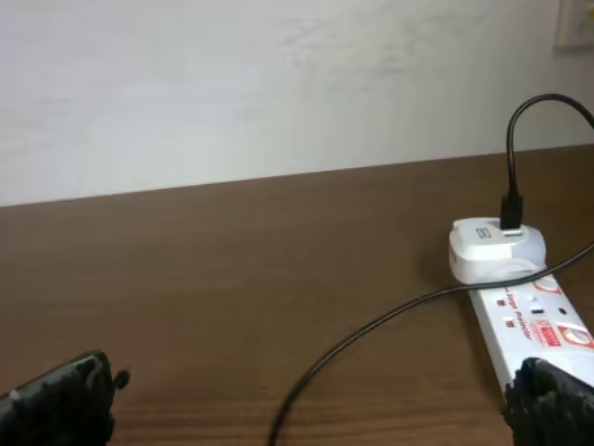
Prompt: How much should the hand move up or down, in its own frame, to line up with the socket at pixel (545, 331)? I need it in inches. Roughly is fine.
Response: Down by 5 in.

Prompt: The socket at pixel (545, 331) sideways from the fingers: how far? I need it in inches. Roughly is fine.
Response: Right by 6 in.

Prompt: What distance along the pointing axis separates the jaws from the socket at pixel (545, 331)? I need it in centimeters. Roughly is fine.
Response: 16 cm.

